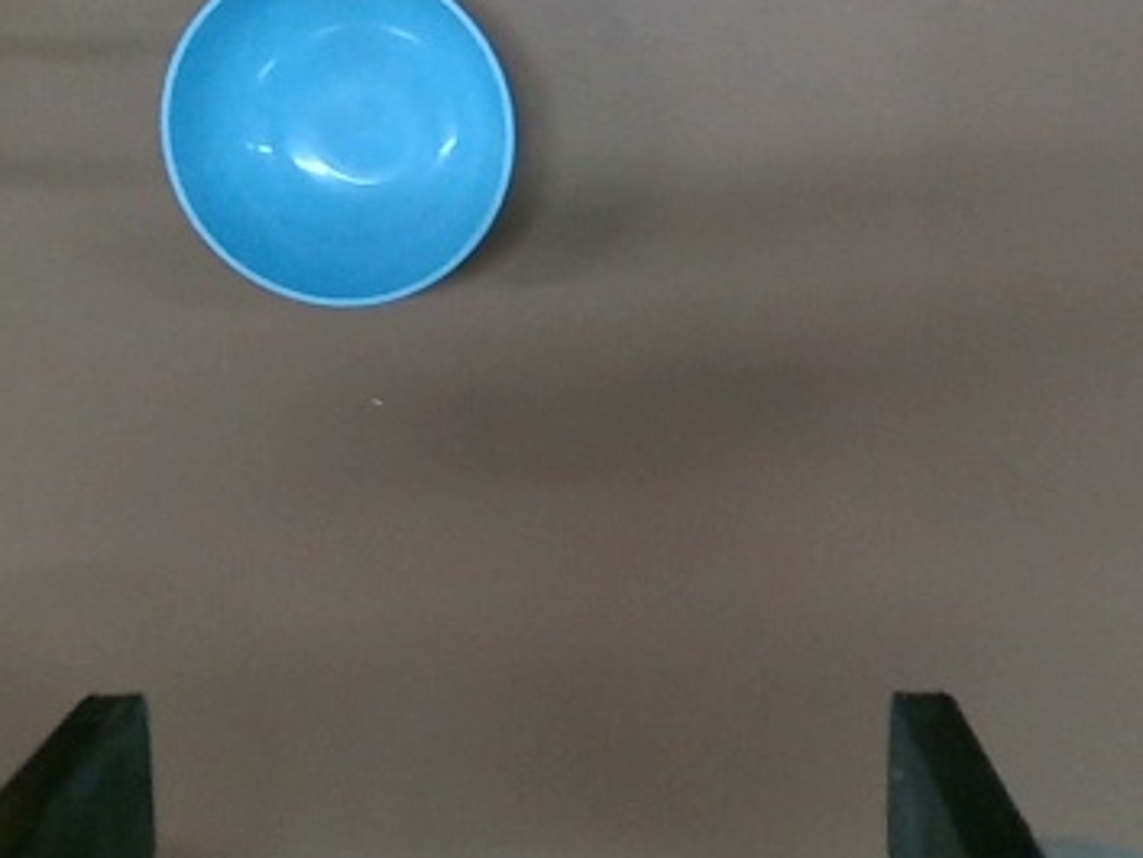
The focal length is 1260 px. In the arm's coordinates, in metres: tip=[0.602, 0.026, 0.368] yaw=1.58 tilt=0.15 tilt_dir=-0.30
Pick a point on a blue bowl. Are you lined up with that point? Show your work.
Blue bowl: at (335, 127)
Spot straight below the gripper: (619, 188)
Offset right in the image: about -0.115 m
Offset up in the image: about 0.029 m
Image right, in the arm's axes = (cos(yaw), sin(yaw)) = (cos(1.58), sin(1.58)) = (-0.009, 1.000)
Image up, in the arm's axes = (-sin(yaw), cos(yaw)) = (-1.000, -0.009)
Move = offset right * image right + offset up * image up = -0.115 * (-0.009, 1.000) + 0.029 * (-1.000, -0.009) = (-0.028, -0.115) m
New position = tip + move = (0.602, 0.026) + (-0.028, -0.115) = (0.574, -0.089) m
Distance to move = sqrt((-0.028)^2 + (-0.115)^2) = 0.118 m
Lined up (within 0.02 m)? 0.118 >= 0.02, so no
